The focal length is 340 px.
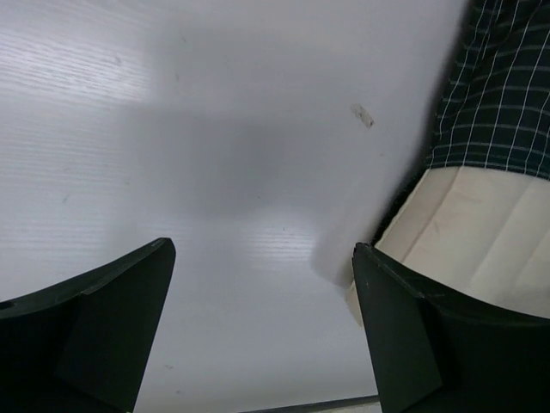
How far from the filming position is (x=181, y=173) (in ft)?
0.967

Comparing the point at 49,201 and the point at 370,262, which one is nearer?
the point at 370,262

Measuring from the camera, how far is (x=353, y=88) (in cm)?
31.3

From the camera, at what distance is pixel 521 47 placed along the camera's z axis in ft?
0.903

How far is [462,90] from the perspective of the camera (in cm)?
31.9

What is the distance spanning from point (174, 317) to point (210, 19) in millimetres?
278

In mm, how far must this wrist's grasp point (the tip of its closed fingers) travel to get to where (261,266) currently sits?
210

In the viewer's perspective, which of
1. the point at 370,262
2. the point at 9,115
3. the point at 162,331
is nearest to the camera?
the point at 370,262

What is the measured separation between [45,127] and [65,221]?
0.077 meters

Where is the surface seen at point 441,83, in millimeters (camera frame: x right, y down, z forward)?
(169, -128, 340)

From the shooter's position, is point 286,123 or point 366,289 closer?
point 366,289

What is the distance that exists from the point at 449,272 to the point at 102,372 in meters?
0.307

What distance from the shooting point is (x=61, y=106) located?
0.819 feet

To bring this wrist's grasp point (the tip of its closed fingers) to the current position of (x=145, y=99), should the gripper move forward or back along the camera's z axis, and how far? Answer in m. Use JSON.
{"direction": "forward", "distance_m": 0.116}

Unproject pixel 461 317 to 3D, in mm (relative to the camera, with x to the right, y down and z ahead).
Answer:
(38, 22, 67)

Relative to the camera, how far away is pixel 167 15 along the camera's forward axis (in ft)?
0.816

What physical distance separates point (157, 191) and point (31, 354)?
0.791 feet

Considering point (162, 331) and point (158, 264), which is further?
point (162, 331)

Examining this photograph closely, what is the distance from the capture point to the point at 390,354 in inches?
3.97

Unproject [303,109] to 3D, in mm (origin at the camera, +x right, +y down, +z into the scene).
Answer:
(26, -91, 307)

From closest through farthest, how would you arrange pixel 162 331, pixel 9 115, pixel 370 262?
pixel 370 262, pixel 9 115, pixel 162 331

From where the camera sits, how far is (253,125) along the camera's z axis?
0.298 m

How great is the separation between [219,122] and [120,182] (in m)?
0.097

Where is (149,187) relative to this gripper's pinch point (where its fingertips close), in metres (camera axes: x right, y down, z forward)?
(-0.102, -0.036, 0.142)

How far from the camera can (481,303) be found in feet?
0.262

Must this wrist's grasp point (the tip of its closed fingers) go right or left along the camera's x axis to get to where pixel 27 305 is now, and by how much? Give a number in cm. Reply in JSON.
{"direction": "left", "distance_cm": 5.0}

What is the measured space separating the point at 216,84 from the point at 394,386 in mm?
251
